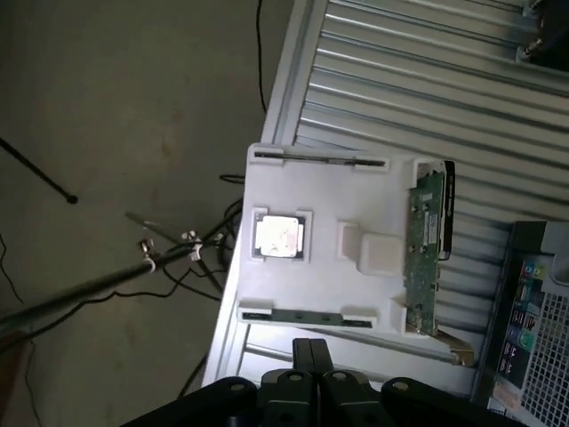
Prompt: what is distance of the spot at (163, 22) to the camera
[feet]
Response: The camera is 4.2 ft from the spot at (163, 22).

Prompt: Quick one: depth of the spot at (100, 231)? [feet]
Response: Close to 4.1 ft.

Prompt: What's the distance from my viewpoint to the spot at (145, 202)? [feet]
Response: About 4.1 ft from the camera.

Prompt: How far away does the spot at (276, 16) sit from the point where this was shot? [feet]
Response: Around 4.1 ft.

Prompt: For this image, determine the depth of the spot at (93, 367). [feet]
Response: Its depth is about 4.1 ft.

